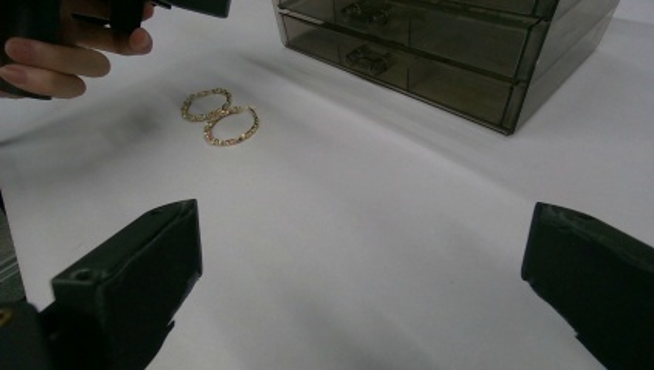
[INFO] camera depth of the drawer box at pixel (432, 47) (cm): 21
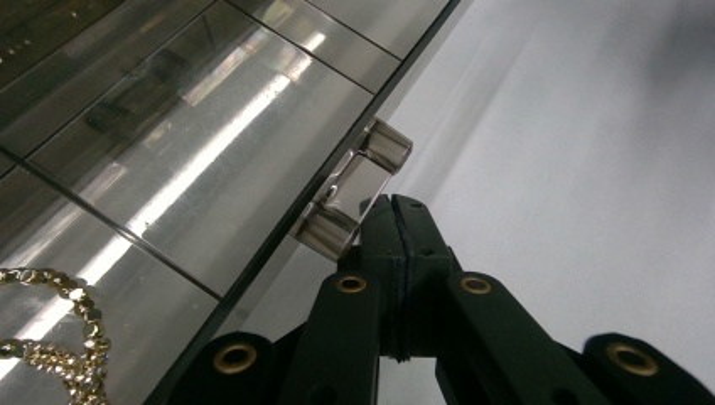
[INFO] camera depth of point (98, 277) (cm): 11
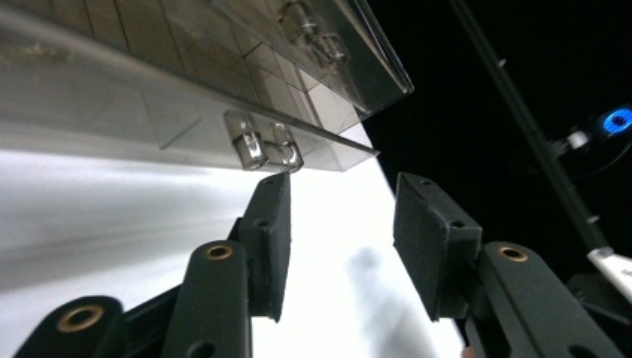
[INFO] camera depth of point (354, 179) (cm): 38
